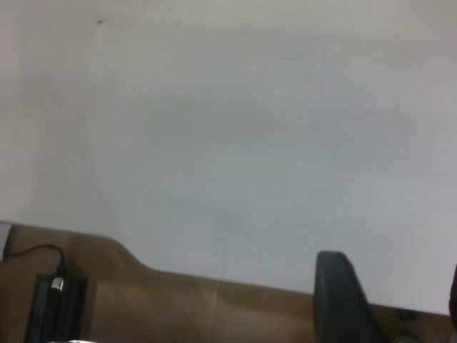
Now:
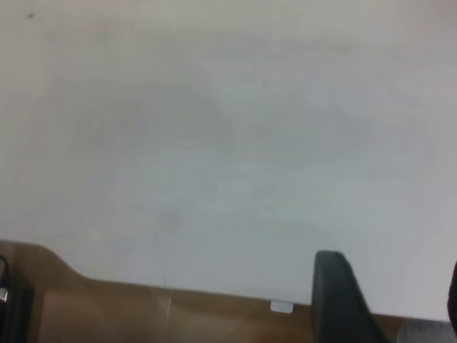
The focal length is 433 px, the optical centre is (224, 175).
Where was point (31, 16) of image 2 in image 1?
[100, 21]
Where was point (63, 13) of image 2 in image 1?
[127, 18]
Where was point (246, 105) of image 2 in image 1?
[302, 105]
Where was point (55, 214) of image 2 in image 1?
[121, 208]
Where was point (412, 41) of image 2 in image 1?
out of view
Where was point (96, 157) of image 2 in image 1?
[159, 155]
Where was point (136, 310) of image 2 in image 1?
[182, 303]
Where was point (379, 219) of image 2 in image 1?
[438, 220]
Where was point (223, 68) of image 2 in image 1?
[279, 69]
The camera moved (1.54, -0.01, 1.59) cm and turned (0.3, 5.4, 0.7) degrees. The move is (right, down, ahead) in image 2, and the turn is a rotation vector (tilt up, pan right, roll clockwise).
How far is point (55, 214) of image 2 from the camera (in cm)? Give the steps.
Match in image 1: (121, 208)
Lens distortion: small
With the camera's turn undone = (121, 208) rotated by (-0.3, -5.4, -0.7) degrees = (77, 213)
Shift in x = 77 - 55 = 22 px
Pixels from centre = 77 - 224 = -147 px
Depth = (focal length × move right - pixels from centre × move ahead) / shift = (433 × 1.54 - (-147) × 1.59) / 22 = (666.82 - (-233.73)) / 22 = 900.55 / 22 = 40.9 cm
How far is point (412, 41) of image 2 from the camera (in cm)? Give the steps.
Match in image 1: out of view, so can't triangulate
Estimated depth ≈ 47.1 cm
